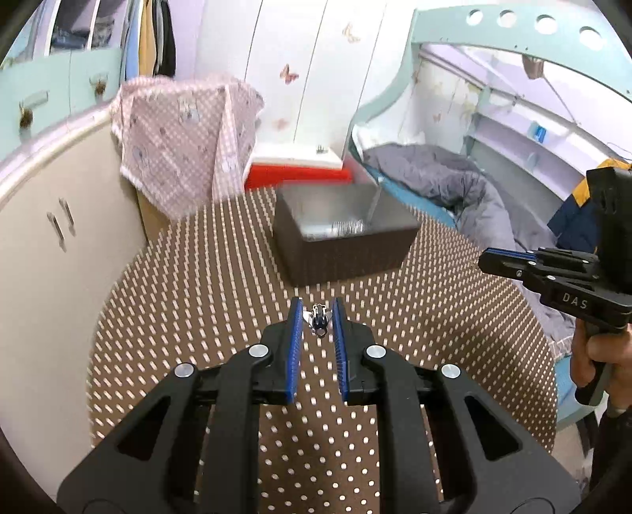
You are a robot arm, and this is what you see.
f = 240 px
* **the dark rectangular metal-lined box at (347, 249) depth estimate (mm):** 221
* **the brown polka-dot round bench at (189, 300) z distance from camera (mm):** 201
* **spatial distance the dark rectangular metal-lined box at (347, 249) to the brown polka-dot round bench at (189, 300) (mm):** 154
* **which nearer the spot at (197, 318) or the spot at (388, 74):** spot at (197, 318)
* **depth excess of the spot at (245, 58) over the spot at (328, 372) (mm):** 882
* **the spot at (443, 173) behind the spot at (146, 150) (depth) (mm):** 416
